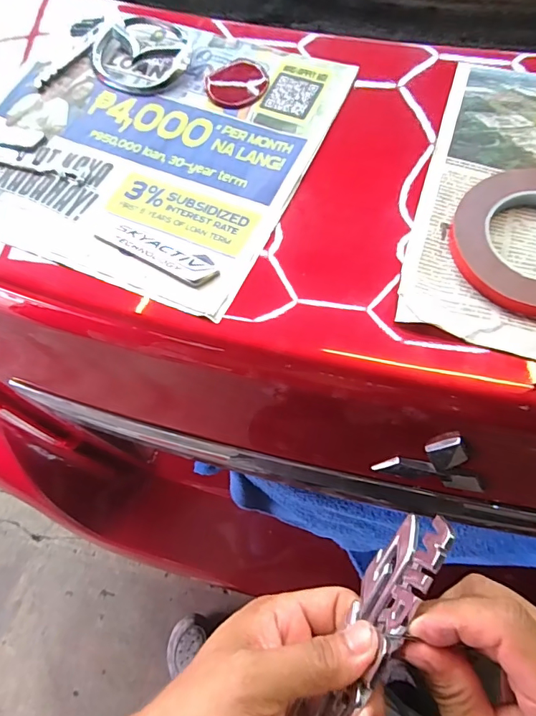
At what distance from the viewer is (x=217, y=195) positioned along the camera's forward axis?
0.381m

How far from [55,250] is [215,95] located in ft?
0.687

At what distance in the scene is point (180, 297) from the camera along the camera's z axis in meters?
0.333

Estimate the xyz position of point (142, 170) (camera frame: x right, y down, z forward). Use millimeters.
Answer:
(-110, -164, 402)

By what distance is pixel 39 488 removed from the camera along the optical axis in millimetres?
836

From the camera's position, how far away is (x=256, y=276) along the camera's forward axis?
1.121 feet

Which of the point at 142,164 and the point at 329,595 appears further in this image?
the point at 142,164

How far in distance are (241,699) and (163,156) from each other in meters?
0.393

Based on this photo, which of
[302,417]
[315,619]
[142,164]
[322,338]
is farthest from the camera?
[302,417]

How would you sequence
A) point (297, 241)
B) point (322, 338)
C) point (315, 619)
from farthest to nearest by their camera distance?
point (297, 241) > point (322, 338) > point (315, 619)

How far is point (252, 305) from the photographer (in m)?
0.331

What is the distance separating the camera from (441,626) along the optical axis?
20.5 cm

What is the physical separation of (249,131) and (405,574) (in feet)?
1.205

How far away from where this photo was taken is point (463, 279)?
332 millimetres

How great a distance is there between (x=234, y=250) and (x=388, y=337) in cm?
13.5

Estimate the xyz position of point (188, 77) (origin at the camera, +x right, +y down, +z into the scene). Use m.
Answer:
(-0.076, -0.270, 0.442)

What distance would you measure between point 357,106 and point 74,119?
263 mm

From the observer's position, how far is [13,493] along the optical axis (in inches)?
31.28

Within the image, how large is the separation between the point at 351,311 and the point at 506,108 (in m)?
0.243

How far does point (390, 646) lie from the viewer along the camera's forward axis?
214 millimetres

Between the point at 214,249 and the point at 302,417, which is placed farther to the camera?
the point at 302,417

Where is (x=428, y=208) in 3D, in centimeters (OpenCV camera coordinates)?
(12.6, -11.7, 36.0)
